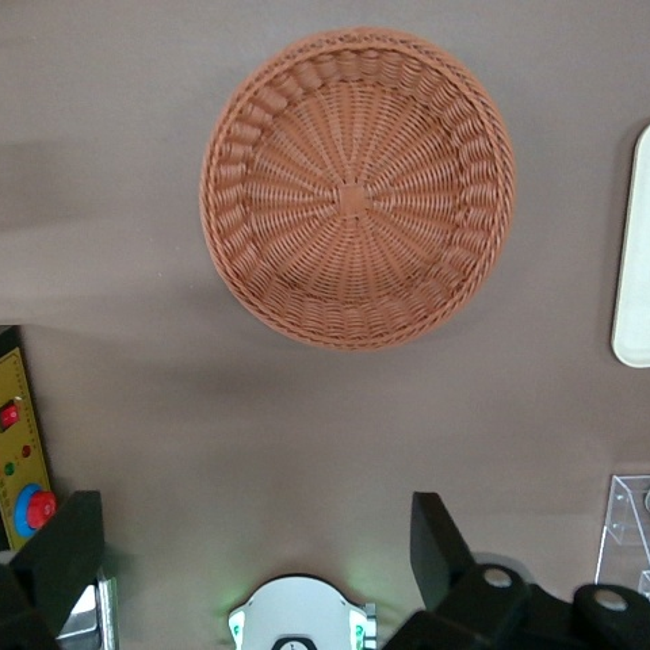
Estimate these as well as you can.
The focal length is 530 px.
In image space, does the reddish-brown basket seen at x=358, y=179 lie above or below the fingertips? above
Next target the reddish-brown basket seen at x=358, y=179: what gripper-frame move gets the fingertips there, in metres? right 0.072 / up 0.142 / forward 0.388
